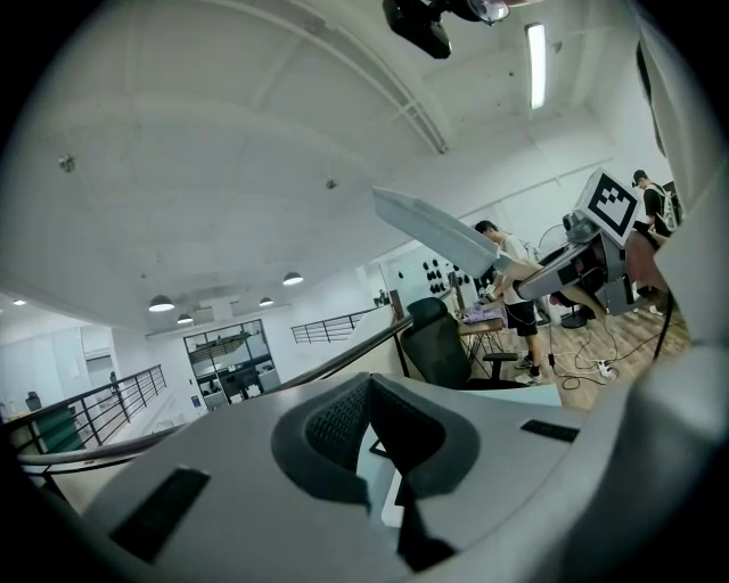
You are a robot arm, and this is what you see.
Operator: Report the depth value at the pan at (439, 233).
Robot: ~186 millimetres
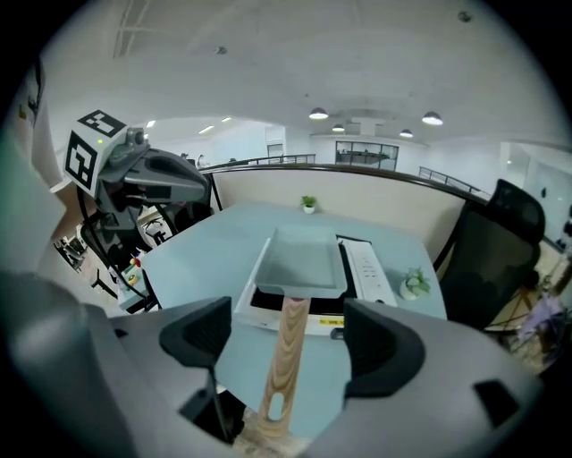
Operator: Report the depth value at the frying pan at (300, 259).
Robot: ~310 millimetres
